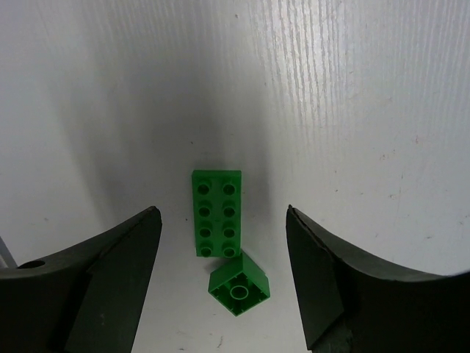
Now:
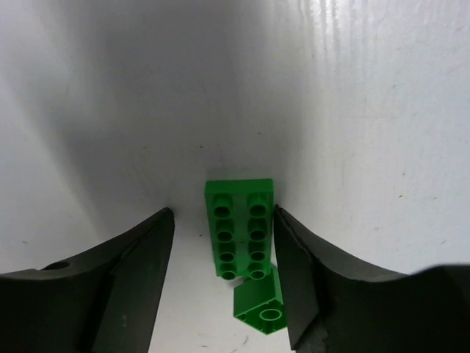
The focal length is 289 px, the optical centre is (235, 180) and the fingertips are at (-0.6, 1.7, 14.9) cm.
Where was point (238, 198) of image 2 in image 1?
[216, 184]
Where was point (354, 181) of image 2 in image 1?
[300, 175]
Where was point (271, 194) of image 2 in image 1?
[240, 182]
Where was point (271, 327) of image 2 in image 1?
[240, 307]
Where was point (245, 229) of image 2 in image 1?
[221, 212]
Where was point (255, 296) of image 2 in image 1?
[227, 273]
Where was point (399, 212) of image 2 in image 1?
[337, 205]
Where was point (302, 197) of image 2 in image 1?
[263, 187]
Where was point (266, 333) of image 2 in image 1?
[235, 314]
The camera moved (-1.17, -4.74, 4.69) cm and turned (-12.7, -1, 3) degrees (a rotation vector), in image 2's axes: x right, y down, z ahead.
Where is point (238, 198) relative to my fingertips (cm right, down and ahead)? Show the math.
Match in image 1: (216, 184)
Lens distortion: small
With the camera's turn undone = (216, 184) rotated by (12.7, 1, -3) degrees = (219, 120)
Shift in y = 120 - 198 = -78 px
Pixels from centre = 120 - 180 = -60 px
Depth = (focal length · move down - pixels from centre · move ahead) / shift = (289 · (-4.74) - (-60) · 4.69) / (-78) = (-1369.86 - (-281.4)) / (-78) = -1088.46 / (-78) = 14.0 cm
Right of the camera = (x - centre x) · depth / focal length = (238 - 235) · 14.0 / 289 = 0.1 cm
Down from the camera = (y - centre y) · depth / focal length = (198 - 180) · 14.0 / 289 = 0.9 cm
From the fingertips = (right, down, depth) - fingertips = (0.1, 0.9, 14.0) - (-0.6, 1.7, 14.9) = (0.7, -0.8, -0.9) cm
Between the fingers? maybe
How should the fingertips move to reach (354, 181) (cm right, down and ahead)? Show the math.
Match in image 1: (300, 175)
Lens distortion: small
With the camera's turn undone = (300, 175) rotated by (12.7, 1, -3) degrees = (305, 106)
Shift in y = 106 - 181 = -75 px
Pixels from centre = 106 - 180 = -74 px
Depth = (focal length · move down - pixels from centre · move ahead) / shift = (289 · (-4.74) - (-74) · 4.69) / (-75) = (-1369.86 - (-347.06)) / (-75) = -1022.8 / (-75) = 13.6 cm
Right of the camera = (x - centre x) · depth / focal length = (354 - 235) · 13.6 / 289 = 5.6 cm
Down from the camera = (y - centre y) · depth / focal length = (181 - 180) · 13.6 / 289 = 0.0 cm
From the fingertips = (right, down, depth) - fingertips = (5.6, 0.0, 13.6) - (-0.6, 1.7, 14.9) = (6.2, -1.7, -1.3) cm
Between the fingers? no
